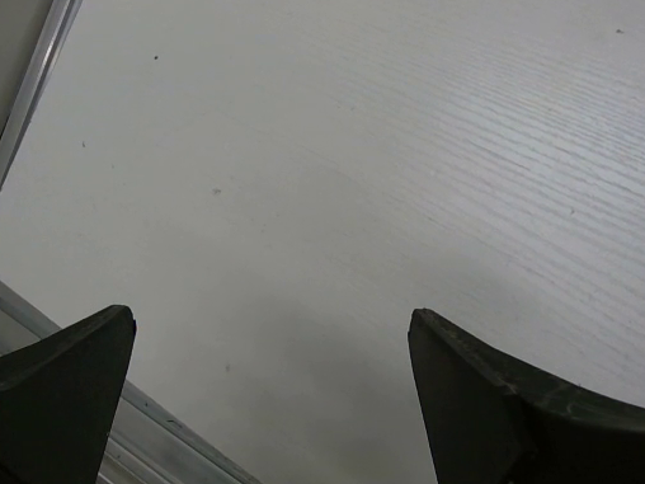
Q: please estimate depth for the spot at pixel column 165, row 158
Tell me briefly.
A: 30.6 cm.
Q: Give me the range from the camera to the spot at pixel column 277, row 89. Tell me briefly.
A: 28.8 cm from the camera.
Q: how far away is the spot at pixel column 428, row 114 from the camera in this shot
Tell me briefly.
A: Close to 26.5 cm.
